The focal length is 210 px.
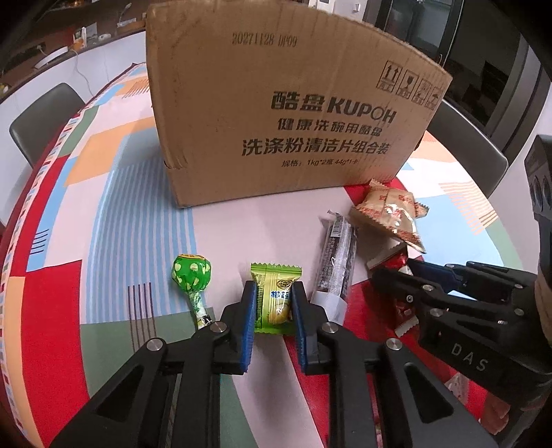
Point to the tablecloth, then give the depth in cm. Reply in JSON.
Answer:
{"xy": [113, 241], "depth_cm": 13.7}

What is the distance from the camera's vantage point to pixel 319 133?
5.26 inches

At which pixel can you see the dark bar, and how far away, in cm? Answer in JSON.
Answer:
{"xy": [336, 258], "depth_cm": 14.1}

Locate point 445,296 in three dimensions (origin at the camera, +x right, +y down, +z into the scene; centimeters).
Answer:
(9.0, 3.2, 8.0)

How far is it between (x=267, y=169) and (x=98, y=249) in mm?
153

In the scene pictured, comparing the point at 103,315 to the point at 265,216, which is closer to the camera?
the point at 103,315

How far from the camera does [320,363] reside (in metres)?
0.065

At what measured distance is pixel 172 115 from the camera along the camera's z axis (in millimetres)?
92

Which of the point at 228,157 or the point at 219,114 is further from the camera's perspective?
the point at 228,157

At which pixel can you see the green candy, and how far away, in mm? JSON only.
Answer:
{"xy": [276, 298], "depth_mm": 117}

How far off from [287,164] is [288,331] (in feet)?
0.375

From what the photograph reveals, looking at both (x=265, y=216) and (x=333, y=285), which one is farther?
(x=265, y=216)

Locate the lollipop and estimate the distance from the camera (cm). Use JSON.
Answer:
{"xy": [190, 277], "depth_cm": 11.3}

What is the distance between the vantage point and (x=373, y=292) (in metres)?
0.144

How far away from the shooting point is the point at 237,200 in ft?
0.570

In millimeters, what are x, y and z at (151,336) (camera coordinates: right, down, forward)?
(-77, 64, 107)

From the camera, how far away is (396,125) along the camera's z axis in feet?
0.455

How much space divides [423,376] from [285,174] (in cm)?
15.6

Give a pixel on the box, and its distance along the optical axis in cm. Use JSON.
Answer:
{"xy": [286, 113], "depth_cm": 11.3}

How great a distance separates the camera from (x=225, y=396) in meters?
0.095

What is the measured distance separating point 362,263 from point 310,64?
14.4 cm

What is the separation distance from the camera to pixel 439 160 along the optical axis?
309 millimetres
